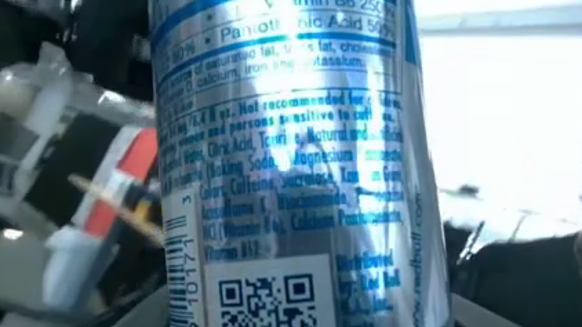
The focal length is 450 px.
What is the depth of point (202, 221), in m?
0.072
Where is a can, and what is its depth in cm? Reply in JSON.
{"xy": [290, 207], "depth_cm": 6.7}
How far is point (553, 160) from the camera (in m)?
3.072
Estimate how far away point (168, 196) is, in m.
0.078
